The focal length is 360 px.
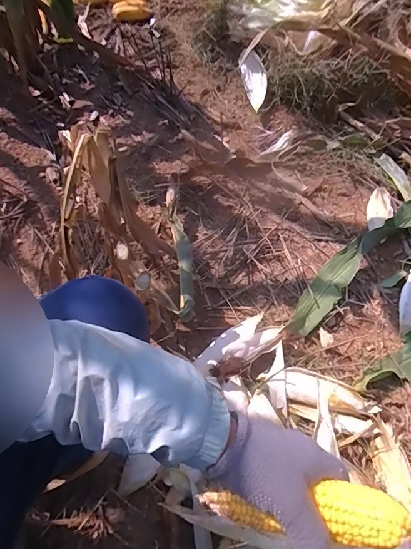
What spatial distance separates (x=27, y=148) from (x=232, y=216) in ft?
2.13

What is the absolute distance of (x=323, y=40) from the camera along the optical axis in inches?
41.50

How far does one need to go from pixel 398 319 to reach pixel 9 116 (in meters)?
1.25

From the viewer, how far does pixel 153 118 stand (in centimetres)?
111.8

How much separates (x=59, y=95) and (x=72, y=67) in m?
0.20

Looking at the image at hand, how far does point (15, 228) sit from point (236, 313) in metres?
0.56

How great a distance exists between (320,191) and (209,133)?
38.7cm

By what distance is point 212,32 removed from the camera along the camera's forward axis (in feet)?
4.14

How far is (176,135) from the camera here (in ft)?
3.56

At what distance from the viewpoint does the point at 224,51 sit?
49.59 inches

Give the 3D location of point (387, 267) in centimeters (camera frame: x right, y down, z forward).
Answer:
(46.7, -1.8, 92.1)

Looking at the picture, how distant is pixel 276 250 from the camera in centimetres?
90.3

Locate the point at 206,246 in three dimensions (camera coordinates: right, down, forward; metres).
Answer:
(0.003, -0.065, 0.825)

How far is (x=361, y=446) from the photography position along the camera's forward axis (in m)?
0.68

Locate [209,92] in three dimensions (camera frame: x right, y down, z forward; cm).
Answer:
(1.5, -63.0, 122.7)

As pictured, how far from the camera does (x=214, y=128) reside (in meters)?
1.12

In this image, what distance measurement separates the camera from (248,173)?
3.382ft

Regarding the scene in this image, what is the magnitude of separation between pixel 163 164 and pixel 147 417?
88.5 centimetres

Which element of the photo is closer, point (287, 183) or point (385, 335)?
point (385, 335)

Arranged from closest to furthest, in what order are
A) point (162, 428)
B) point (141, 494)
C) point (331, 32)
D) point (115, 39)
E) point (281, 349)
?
1. point (162, 428)
2. point (141, 494)
3. point (281, 349)
4. point (331, 32)
5. point (115, 39)

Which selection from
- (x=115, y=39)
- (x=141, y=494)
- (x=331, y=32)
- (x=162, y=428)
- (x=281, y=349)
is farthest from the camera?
(x=115, y=39)

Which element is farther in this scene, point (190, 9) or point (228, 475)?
point (190, 9)

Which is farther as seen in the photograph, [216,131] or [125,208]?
[216,131]
